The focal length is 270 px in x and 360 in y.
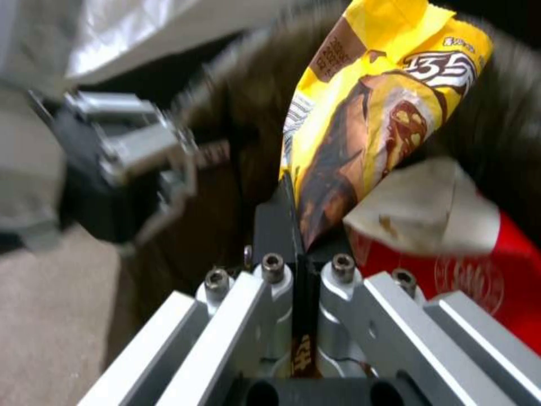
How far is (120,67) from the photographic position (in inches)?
19.35

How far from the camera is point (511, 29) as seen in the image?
40.2 cm

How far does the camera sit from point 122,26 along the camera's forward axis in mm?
441
